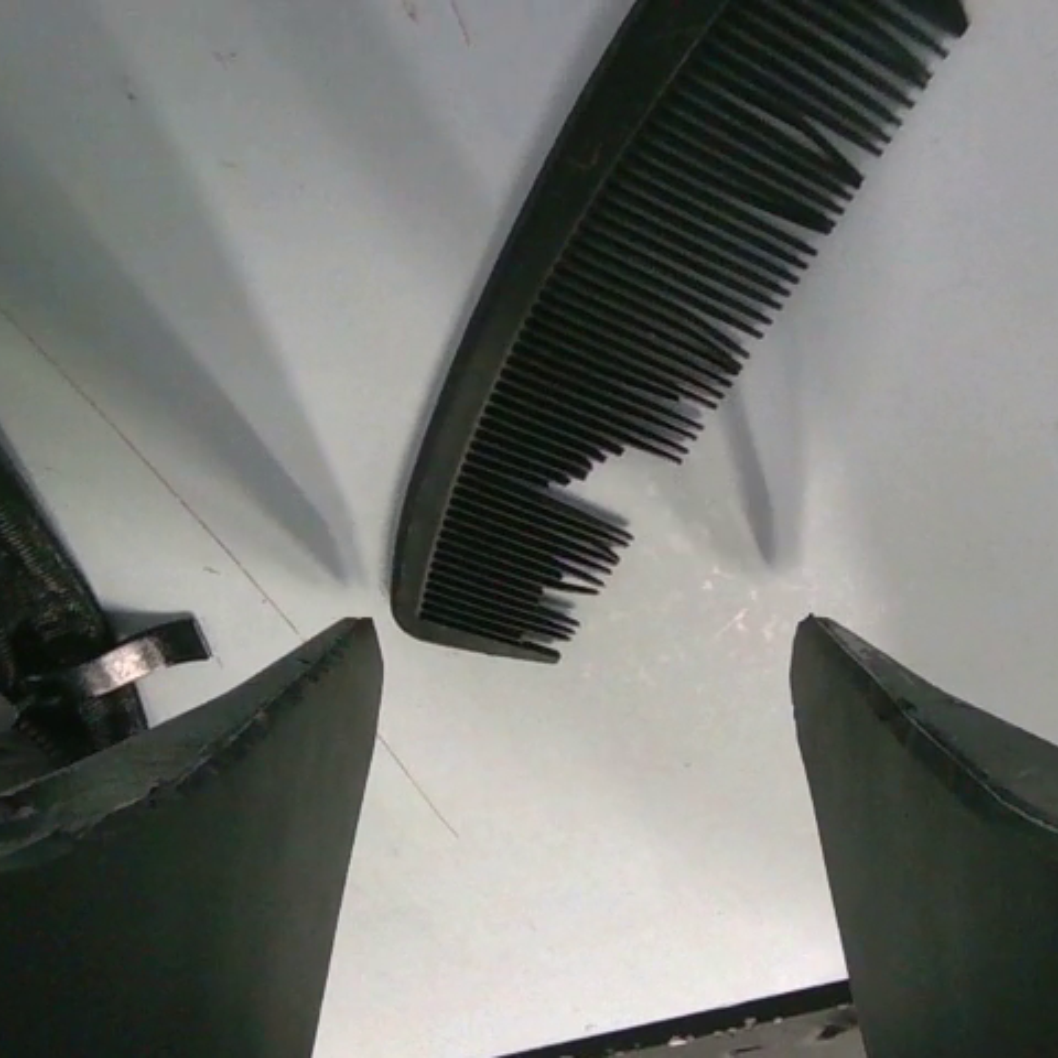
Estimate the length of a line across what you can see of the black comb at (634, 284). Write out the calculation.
Actual span ~ 3.6 cm
Edge pixels: (522, 212), (744, 356)
Span in pixels = sqrt((744 - 522)**2 + (356 - 212)**2) = 265 px
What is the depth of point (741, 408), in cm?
13.7
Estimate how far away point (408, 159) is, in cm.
11.5
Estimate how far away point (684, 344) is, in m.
0.131
